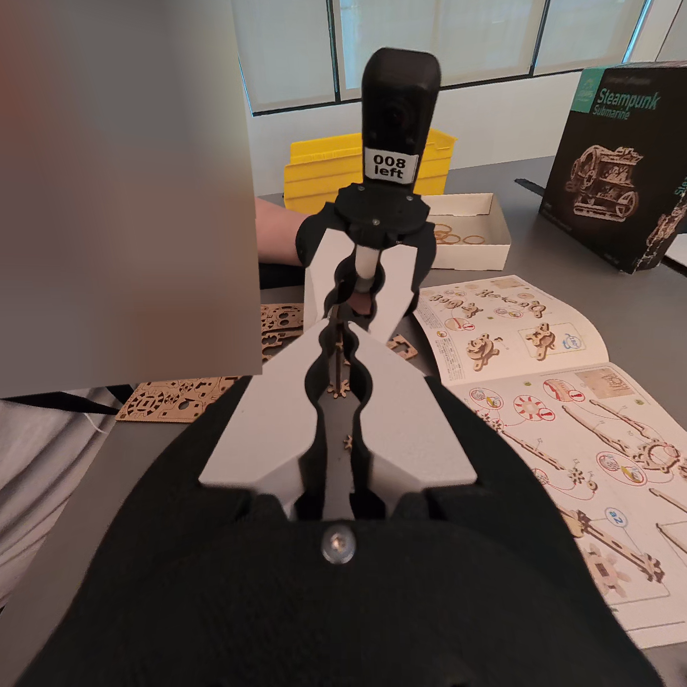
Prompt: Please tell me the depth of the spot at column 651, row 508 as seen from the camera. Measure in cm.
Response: ~16.5 cm.

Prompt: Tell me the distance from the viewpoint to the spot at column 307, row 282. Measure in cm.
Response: ~19.4 cm.

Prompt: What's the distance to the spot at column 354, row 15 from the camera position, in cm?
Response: ~204.6 cm.

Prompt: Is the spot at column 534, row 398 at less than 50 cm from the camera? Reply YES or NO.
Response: YES.

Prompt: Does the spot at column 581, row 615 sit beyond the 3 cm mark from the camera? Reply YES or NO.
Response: YES.

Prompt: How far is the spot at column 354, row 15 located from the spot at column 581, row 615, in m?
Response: ~3.102 m.

